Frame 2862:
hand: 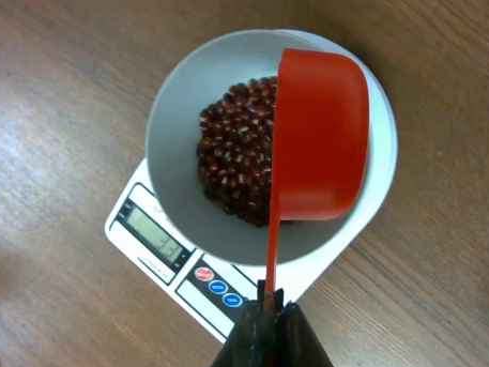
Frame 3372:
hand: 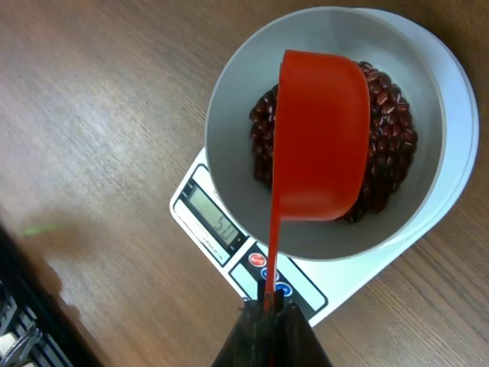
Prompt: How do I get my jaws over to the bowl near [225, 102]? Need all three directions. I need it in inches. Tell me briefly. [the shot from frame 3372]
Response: Shift 1.2 in left, 1.5 in up and 4.8 in forward.

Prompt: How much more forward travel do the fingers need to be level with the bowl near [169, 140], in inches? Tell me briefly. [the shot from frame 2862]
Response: Approx. 4.7 in.

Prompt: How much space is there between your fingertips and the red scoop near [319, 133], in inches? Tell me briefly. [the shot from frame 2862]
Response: Distance is 2.1 in.

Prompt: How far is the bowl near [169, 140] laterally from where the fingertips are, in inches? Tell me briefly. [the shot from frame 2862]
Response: About 2.5 in left.

